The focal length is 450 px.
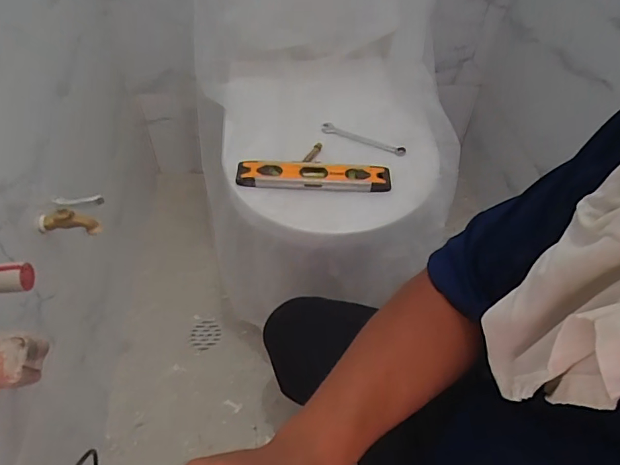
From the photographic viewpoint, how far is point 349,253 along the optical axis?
62.6 centimetres

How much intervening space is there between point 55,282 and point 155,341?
0.741 ft

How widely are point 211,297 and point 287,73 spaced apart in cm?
50.4

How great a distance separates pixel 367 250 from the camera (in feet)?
2.037

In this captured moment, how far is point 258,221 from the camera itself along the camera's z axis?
61.7cm

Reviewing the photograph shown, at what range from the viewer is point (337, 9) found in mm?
950

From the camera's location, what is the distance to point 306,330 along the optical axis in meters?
0.656

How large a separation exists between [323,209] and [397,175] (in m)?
0.132

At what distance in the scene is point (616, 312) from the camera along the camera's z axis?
0.223 meters

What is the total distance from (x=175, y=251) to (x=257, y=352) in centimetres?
29.9

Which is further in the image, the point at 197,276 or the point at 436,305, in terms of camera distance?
the point at 197,276

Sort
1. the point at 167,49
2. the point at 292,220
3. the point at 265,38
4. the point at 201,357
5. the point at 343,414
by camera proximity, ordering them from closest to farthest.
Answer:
the point at 343,414
the point at 292,220
the point at 265,38
the point at 201,357
the point at 167,49

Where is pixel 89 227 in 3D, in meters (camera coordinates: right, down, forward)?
(-0.306, -0.007, 0.628)

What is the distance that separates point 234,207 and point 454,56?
738mm

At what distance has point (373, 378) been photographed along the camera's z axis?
0.359 m

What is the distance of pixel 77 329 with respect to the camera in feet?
2.377

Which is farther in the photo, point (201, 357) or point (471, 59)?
point (471, 59)

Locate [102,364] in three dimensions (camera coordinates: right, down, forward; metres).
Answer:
(-0.364, 0.231, 0.794)

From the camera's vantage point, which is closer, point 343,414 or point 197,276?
point 343,414

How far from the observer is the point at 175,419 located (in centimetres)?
83.3

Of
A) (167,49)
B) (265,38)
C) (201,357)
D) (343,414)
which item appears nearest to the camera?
(343,414)

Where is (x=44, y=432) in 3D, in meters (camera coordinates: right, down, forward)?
(-0.384, 0.290, 0.655)

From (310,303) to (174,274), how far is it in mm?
437
